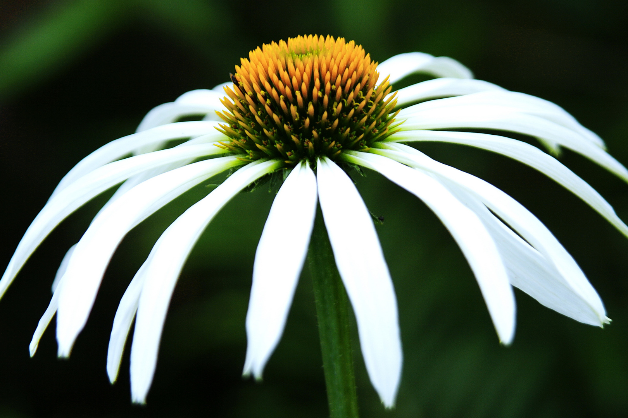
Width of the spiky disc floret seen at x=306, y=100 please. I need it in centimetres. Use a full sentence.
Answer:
The spiky disc floret seen at x=306, y=100 has a width of 3.3 cm.
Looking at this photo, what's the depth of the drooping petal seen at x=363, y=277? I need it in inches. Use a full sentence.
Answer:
From the lens, the drooping petal seen at x=363, y=277 is about 3.9 in away.
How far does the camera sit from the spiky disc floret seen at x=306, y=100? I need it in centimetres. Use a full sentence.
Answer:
Along the camera's viewing axis, the spiky disc floret seen at x=306, y=100 is 14.1 cm out.
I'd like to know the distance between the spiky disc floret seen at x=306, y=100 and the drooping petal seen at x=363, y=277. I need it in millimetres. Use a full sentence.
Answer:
The vector from the spiky disc floret seen at x=306, y=100 to the drooping petal seen at x=363, y=277 has a length of 52 mm.
